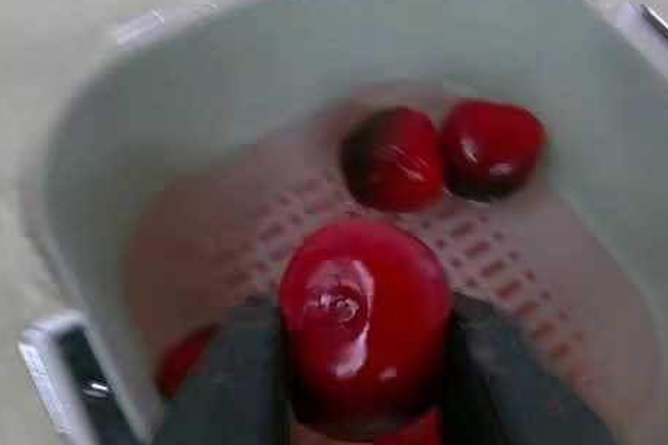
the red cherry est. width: 23 millimetres
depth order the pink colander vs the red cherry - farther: the pink colander
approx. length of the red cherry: 34 millimetres
